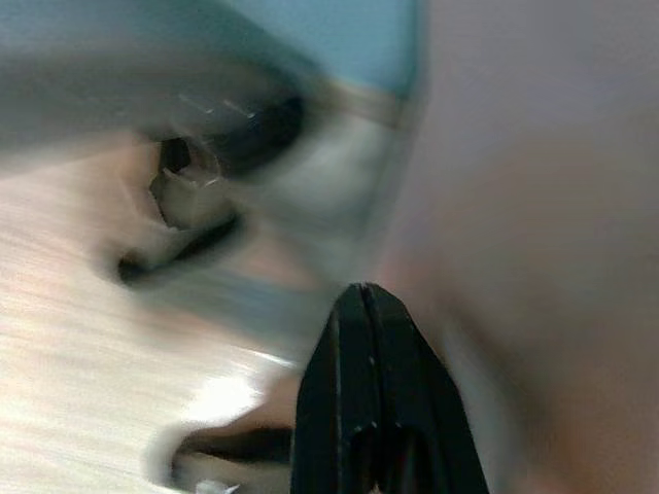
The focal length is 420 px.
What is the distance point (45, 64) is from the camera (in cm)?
14.3

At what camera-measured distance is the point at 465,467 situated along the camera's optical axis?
63 millimetres

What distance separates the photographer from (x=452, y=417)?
7.1 cm

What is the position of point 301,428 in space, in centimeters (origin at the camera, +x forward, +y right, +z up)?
(7.0, -0.5, -3.1)

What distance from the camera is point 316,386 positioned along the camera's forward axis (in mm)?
74

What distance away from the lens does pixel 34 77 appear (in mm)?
143

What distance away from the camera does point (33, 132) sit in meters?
0.158

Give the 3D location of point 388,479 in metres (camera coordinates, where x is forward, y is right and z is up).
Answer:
(0.067, 0.009, -0.038)

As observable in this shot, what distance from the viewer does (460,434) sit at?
69 mm

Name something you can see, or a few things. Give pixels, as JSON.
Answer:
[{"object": "floor", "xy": [92, 339]}]

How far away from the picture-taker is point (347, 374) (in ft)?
0.240
